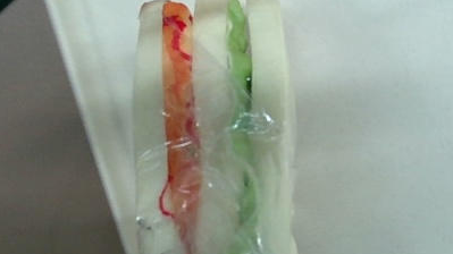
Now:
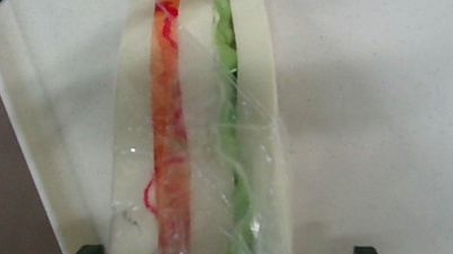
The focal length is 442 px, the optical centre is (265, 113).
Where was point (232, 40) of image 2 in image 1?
moved
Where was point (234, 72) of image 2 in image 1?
moved
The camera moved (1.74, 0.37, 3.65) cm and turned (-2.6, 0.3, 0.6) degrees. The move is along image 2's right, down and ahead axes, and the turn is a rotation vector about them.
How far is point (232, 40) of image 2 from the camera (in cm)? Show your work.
In image 1: it moved, so can't triangulate
Depth ≈ 13.4 cm
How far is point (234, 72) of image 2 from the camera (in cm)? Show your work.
In image 1: it moved, so can't triangulate
Depth ≈ 12.9 cm
